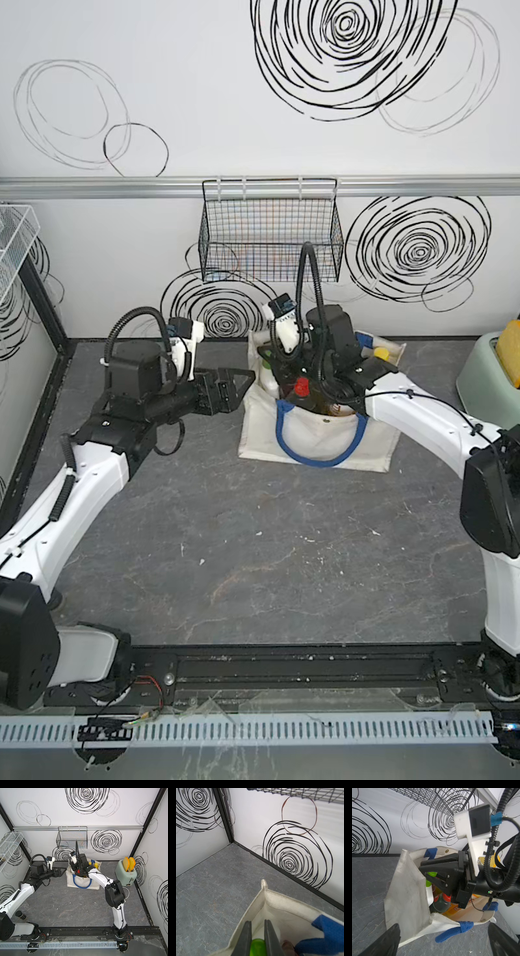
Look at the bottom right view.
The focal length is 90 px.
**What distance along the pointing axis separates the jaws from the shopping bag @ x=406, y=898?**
0.112 metres

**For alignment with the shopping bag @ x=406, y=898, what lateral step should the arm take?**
left: 0.090 metres

